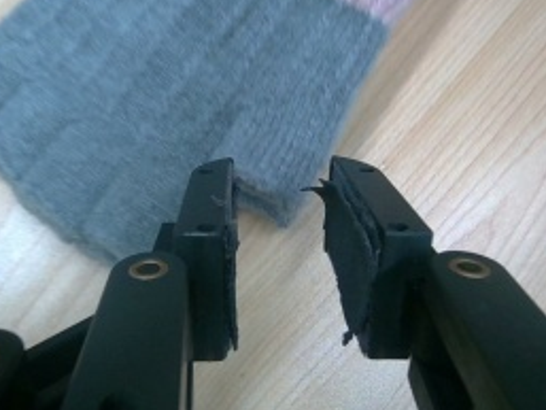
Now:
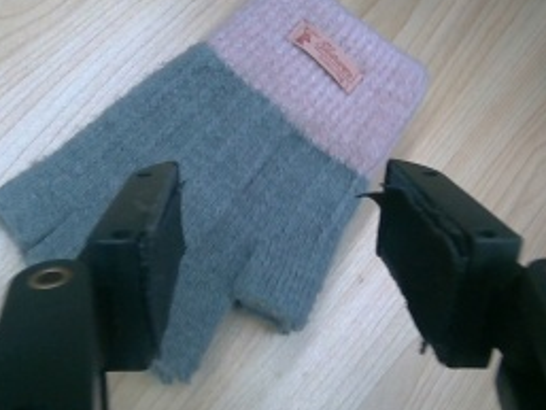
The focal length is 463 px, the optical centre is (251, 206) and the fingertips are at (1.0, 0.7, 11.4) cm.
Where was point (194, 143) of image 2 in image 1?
out of view
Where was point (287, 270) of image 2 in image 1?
[279, 140]
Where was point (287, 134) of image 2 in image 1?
out of view
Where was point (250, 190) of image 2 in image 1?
[230, 45]
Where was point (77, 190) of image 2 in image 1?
[27, 58]
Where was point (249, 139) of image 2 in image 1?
out of view
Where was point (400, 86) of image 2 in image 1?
out of view
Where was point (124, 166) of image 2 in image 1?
[80, 28]
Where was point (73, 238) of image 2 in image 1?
[21, 113]
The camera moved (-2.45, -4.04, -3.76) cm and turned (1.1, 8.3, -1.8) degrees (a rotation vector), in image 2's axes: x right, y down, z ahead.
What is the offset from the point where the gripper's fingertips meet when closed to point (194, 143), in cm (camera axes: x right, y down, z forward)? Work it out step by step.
Same point in image 1: out of view, so can't triangulate
Depth by eye: about 17.7 cm
Right of the camera = (x - centre x) * depth / focal length = (194 - 251) * 17.7 / 463 = -2.2 cm
Down from the camera = (y - centre y) * depth / focal length = (143 - 206) * 17.7 / 463 = -2.4 cm
Offset = (right, down, depth) - fingertips = (-2.2, -2.4, 17.7) - (1.0, 0.7, 11.4) = (-3.2, -3.1, 6.3) cm
Would the fingertips close on that exact spot? no
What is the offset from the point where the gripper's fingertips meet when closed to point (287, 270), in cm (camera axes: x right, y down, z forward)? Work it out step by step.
Same point in image 1: (279, 140)
Lens distortion: small
With the camera's turn undone = (279, 140) rotated by (-1.1, -8.3, 1.8) degrees = (214, 149)
Parallax in y = 149 - 270 = -121 px
Pixels from centre = 149 - 206 = -57 px
Depth = (focal length * move down - pixels from centre * move ahead) / parallax = (463 * (-4.04) - (-57) * (-3.76)) / (-121) = (-1870.52 - 214.32) / (-121) = -2084.84 / (-121) = 17.2 cm
Right of the camera = (x - centre x) * depth / focal length = (287 - 251) * 17.2 / 463 = 1.3 cm
Down from the camera = (y - centre y) * depth / focal length = (270 - 206) * 17.2 / 463 = 2.4 cm
Offset = (right, down, depth) - fingertips = (1.3, 2.4, 17.2) - (1.0, 0.7, 11.4) = (0.3, 1.7, 5.8) cm
Would the fingertips close on that exact spot? no
